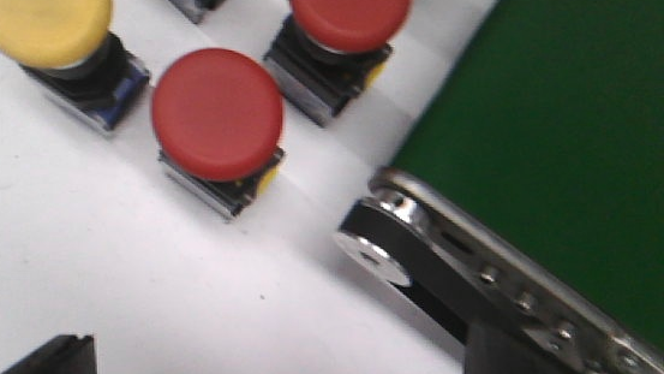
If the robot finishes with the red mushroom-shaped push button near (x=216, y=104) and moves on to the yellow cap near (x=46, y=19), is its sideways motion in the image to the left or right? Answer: Left
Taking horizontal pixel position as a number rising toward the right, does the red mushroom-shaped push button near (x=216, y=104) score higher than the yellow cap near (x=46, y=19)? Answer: Yes
